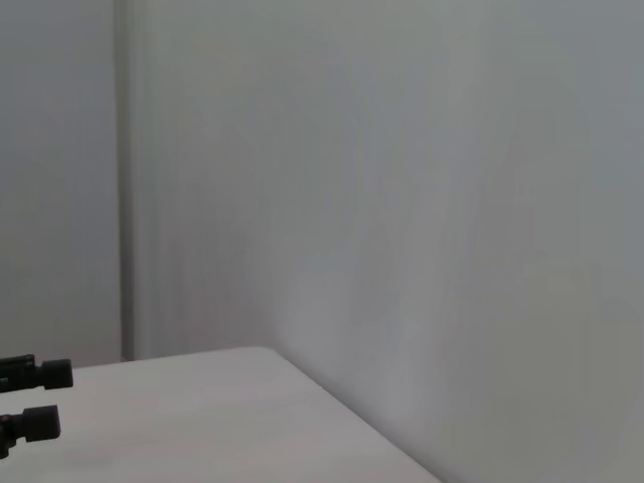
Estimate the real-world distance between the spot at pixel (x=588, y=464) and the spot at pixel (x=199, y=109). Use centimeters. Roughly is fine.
93cm

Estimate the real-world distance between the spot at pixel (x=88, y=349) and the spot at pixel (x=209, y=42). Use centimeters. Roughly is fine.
86cm

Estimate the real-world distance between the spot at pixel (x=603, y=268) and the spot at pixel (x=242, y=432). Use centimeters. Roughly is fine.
44cm

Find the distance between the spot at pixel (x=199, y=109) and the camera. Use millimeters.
1189mm

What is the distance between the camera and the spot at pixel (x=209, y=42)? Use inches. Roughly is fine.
45in

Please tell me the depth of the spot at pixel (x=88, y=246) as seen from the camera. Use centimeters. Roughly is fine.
150cm

